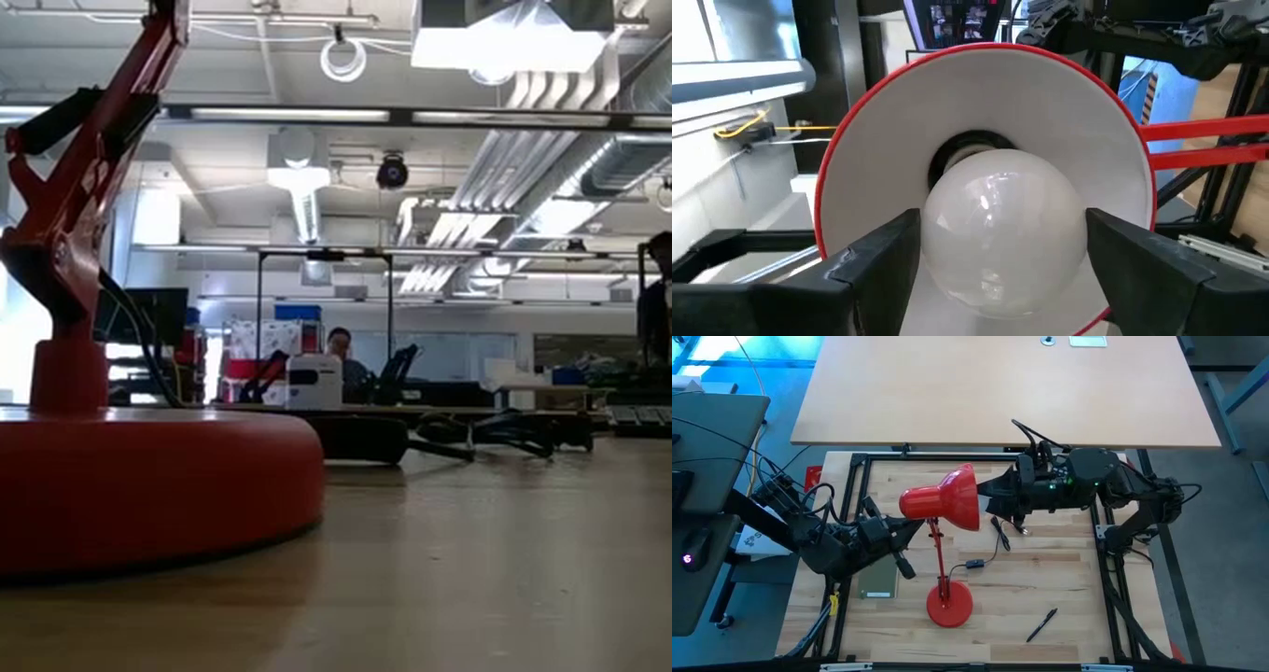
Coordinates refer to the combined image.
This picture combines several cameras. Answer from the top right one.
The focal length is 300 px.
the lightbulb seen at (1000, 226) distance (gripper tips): 0.014 meters
